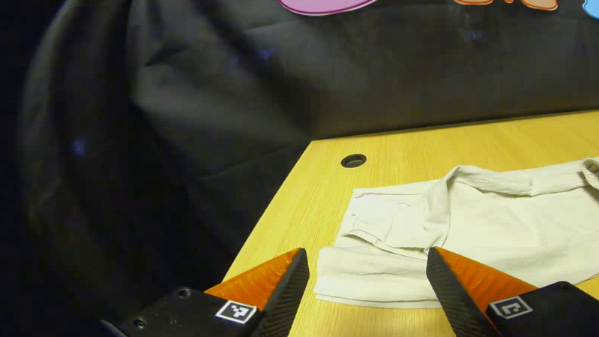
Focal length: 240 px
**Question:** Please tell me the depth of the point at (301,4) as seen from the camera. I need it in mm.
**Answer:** 391 mm

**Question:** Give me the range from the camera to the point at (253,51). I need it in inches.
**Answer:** 18.9 in

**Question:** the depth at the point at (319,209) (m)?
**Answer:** 0.378 m

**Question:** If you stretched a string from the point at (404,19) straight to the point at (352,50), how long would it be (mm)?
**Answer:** 131 mm

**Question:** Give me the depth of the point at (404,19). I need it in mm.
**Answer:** 353 mm

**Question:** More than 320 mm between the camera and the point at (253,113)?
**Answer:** yes

